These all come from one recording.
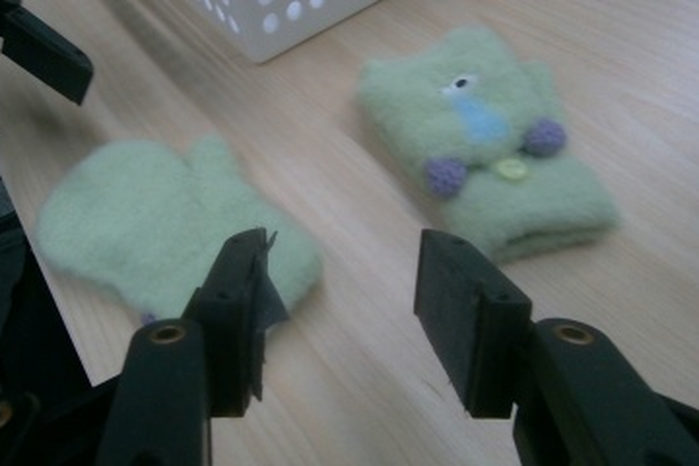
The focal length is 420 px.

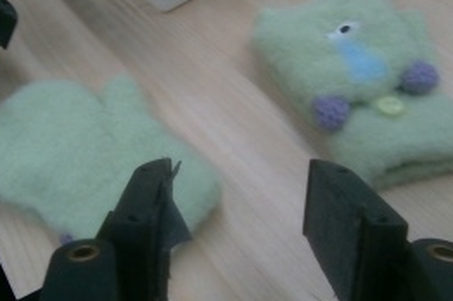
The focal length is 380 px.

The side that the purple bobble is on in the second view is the right.
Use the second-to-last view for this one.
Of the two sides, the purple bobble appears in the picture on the right.
